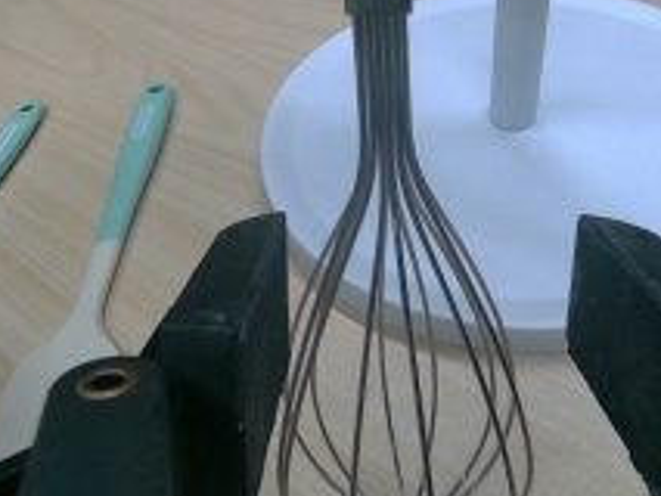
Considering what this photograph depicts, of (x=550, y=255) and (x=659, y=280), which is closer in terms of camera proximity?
(x=659, y=280)

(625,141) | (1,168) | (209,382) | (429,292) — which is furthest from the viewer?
(1,168)

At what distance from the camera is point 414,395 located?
0.684 feet

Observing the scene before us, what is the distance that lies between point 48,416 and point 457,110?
24.0cm

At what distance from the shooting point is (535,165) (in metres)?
0.250

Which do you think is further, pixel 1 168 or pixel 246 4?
pixel 246 4

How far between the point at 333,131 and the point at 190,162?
6.6cm

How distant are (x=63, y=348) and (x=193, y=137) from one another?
0.372 ft

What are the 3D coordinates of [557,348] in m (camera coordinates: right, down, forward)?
(0.071, 0.032, 0.208)

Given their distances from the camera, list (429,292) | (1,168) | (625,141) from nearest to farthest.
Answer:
1. (429,292)
2. (625,141)
3. (1,168)

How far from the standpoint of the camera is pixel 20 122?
32.8 centimetres

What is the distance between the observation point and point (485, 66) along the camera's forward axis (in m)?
0.295

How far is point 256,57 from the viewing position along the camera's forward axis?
346 mm

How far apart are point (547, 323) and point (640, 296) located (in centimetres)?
13.2

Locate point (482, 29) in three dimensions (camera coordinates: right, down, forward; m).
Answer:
(0.073, -0.104, 0.313)

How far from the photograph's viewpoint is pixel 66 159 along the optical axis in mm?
314

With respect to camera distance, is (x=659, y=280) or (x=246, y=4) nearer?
(x=659, y=280)

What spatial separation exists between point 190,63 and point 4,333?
16.8 centimetres

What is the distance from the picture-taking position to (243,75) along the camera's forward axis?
13.31 inches

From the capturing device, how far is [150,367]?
0.231 feet

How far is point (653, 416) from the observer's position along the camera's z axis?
2.94 inches

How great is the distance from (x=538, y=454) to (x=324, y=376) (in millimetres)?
69

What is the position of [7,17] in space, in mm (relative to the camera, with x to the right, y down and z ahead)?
(-196, -141, 418)
